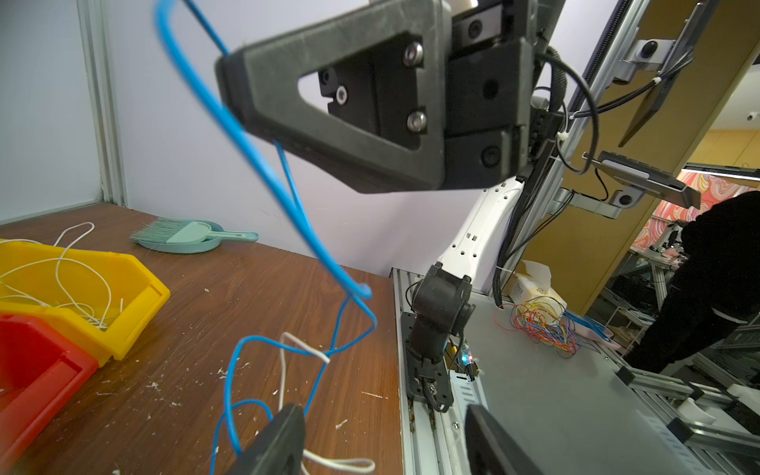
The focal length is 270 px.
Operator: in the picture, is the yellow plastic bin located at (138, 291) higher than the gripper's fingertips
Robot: yes
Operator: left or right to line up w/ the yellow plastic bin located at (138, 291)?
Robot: left
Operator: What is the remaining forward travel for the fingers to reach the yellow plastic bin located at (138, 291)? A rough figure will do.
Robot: around 0.24 metres
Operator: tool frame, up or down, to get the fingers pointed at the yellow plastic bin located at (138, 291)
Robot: down
